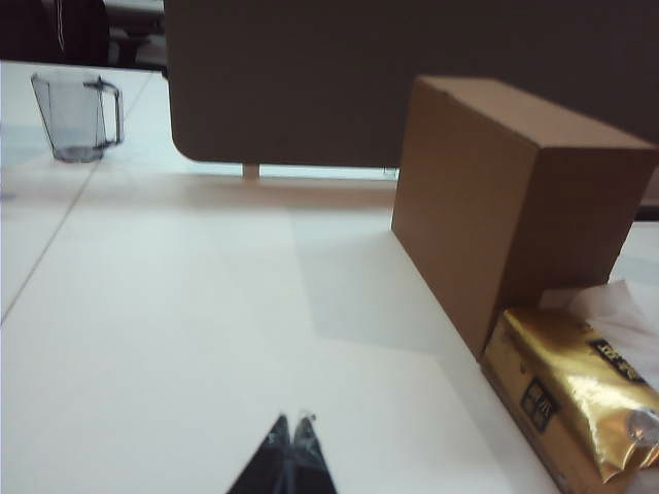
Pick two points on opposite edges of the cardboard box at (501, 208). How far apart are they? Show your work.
Actual span ≈ 20.7 cm
Edges: (455, 325), (545, 101)
Apparent span = √((545 − 455)² + (325 − 101)²) = 241 px
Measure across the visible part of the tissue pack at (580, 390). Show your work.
Actual span ≈ 7.7 cm
Edges: (521, 429), (626, 360)
Apparent span = √((626 − 521)² + (429 − 360)²) = 126 px
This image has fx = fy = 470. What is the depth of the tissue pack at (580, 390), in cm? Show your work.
Distance = focal length × actual span / apparent span = 470 × 7.7 / 126 = 28.7 cm
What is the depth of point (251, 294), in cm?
41.7
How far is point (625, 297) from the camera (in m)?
0.353
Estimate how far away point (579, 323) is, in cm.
31.7
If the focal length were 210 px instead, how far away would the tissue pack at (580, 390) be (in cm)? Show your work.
Distance = focal length × actual span / apparent span = 210 × 7.7 / 126 = 12.8 cm
